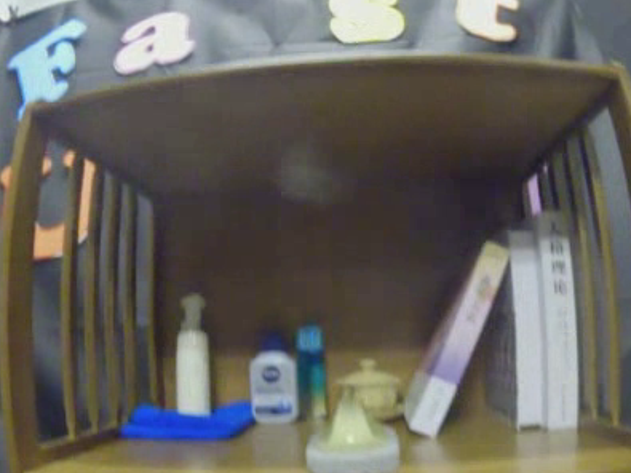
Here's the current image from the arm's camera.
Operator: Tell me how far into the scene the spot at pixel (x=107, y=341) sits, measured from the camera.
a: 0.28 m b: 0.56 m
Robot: b
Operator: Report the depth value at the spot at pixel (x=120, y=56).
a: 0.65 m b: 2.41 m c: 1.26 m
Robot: c
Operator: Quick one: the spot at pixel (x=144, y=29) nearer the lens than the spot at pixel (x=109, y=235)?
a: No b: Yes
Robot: a
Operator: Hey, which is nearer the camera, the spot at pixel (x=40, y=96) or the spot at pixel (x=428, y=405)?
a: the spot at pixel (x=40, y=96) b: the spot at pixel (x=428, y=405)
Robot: b
